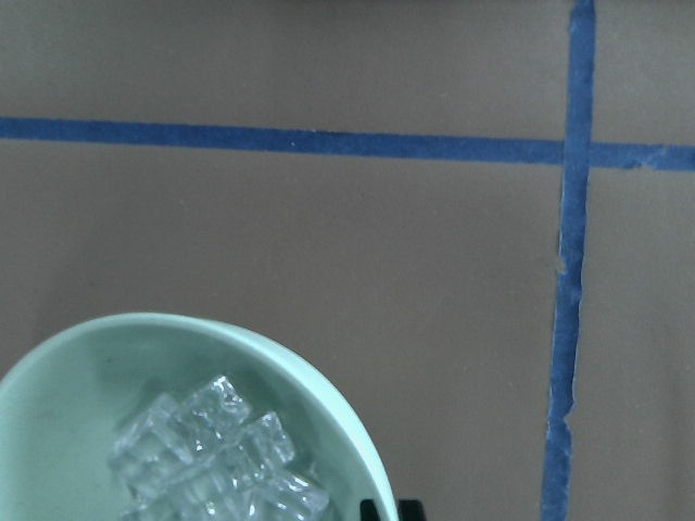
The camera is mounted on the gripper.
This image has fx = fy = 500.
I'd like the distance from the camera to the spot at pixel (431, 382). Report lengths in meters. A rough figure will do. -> 0.20 meters.
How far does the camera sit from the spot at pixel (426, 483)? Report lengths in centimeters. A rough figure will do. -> 20 centimeters.
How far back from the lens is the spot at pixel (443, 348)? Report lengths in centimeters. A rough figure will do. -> 20 centimeters.
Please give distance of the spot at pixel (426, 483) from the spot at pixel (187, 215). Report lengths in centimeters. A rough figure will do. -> 15 centimeters.
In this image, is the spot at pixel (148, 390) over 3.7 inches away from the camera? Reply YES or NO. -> YES.
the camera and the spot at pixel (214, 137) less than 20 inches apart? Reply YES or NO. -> YES.
